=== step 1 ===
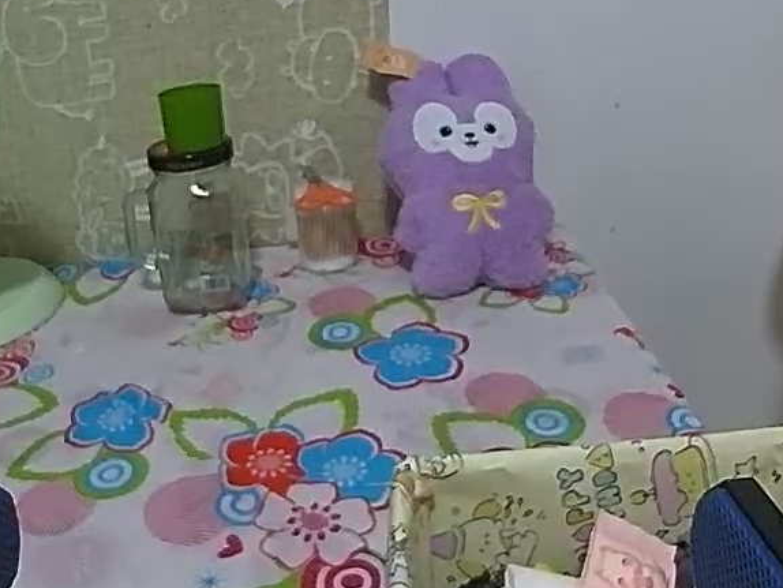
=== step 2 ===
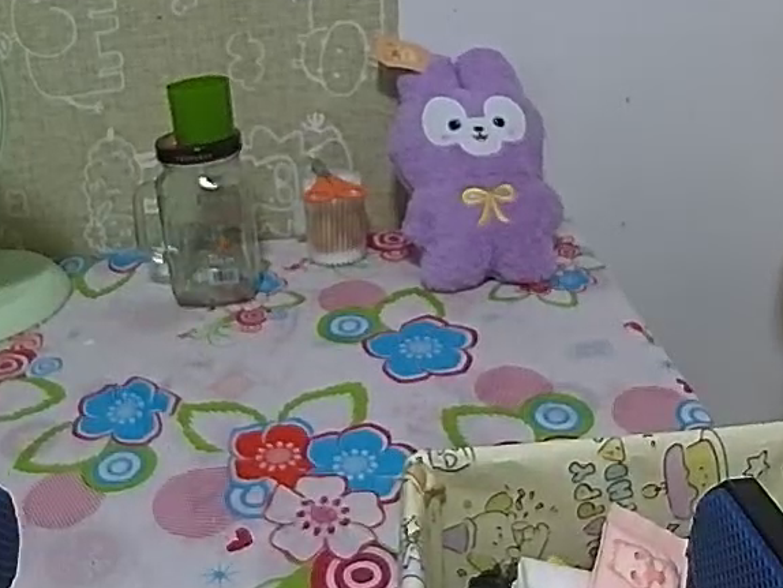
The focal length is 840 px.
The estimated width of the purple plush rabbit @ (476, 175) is 12.5 centimeters.
